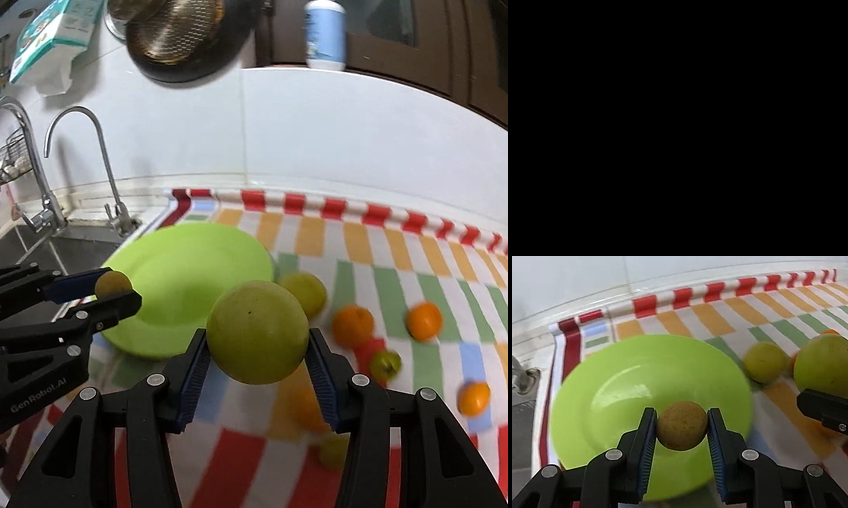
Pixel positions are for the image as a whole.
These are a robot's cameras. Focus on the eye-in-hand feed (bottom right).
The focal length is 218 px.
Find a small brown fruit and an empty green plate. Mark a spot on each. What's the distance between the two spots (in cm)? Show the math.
Small brown fruit: pixel (682, 426), depth ≈ 10.2 cm
Empty green plate: pixel (620, 373), depth ≈ 27.2 cm
Gap in the image plane ≈ 8.0 cm
Depth gap = 27.2 − 10.2 = 17.0 cm
Distance = √(gap in the image plane² + depth gap²) = √(8.0² + 17.0²) = 18.8 cm
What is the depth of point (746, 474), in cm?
6.9
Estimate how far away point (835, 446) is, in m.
0.175
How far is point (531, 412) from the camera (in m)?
0.258
